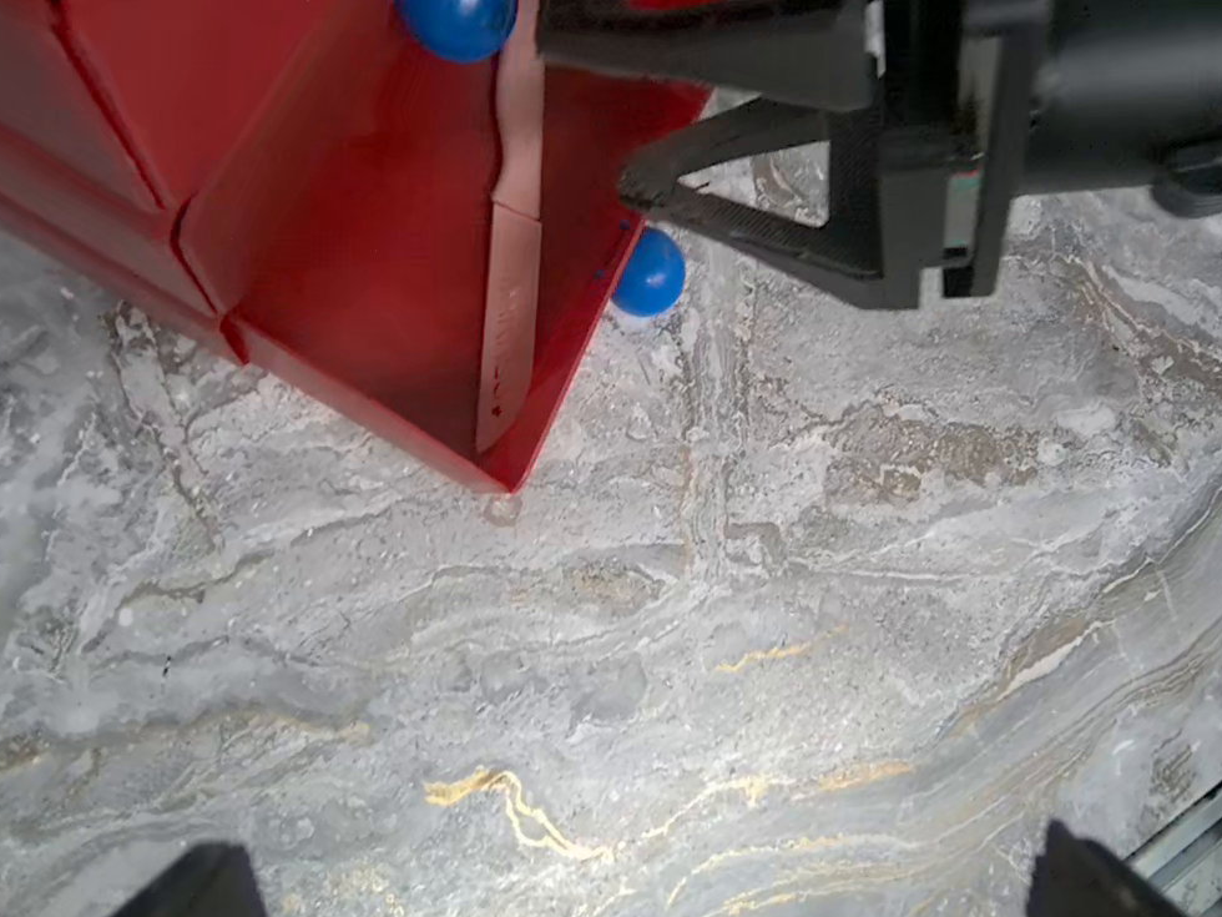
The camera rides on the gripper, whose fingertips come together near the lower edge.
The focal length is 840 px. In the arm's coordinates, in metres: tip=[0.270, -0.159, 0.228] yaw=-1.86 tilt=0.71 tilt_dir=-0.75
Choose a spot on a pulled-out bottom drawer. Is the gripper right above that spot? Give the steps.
Pulled-out bottom drawer: pixel (365, 292)
Spot straight below the gripper: (432, 671)
Error right in the image ~ -0.028 m
Error up in the image ~ 0.125 m
Image right, in the arm's axes = (cos(yaw), sin(yaw)) = (cos(-1.86), sin(-1.86)) = (-0.285, -0.958)
Image up, in the arm's axes = (-sin(yaw), cos(yaw)) = (0.958, -0.285)
Move = error right * image right + error up * image up = -0.028 * (-0.285, -0.958) + 0.125 * (0.958, -0.285) = (0.128, -0.009) m
Target = tip + move = (0.270, -0.159) + (0.128, -0.009) = (0.398, -0.168) m
Distance to move = sqrt(0.128**2 + (-0.009)**2) = 0.128 m
Lined up (within 0.02 m)? 0.128 >= 0.02, so no
